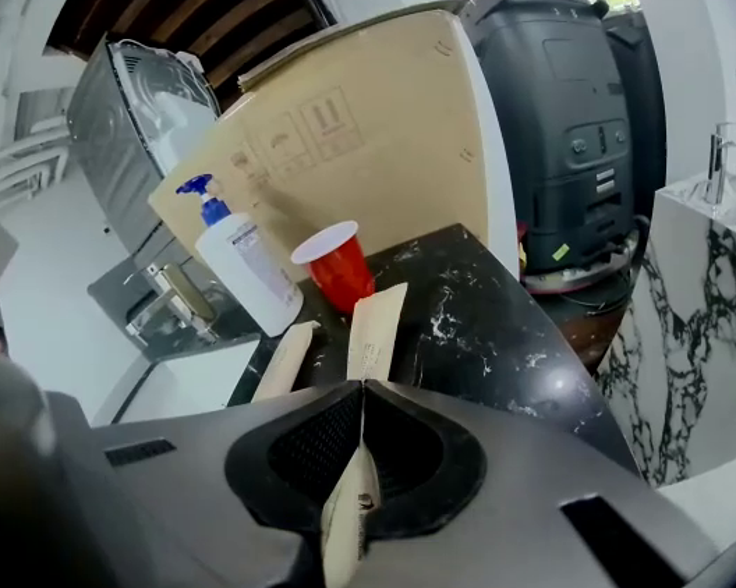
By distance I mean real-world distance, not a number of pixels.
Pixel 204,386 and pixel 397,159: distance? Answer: Somewhere around 0.399 m.
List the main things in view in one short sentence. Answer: In view are a pump bottle, a red cup, beige packets, a large cardboard box, a dark counter, faucets and the gripper.
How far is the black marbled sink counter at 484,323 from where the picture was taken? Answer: The depth is 0.148 m.
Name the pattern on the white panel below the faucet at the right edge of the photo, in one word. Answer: Marbled
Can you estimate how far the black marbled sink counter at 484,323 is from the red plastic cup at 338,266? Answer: ~0.131 m
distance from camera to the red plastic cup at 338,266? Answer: I'd say 0.186 m.
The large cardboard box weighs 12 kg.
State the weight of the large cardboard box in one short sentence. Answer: The large cardboard box weighs 12 kg.
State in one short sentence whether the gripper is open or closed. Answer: The gripper is closed, with its jaw tips together around a beige packet.
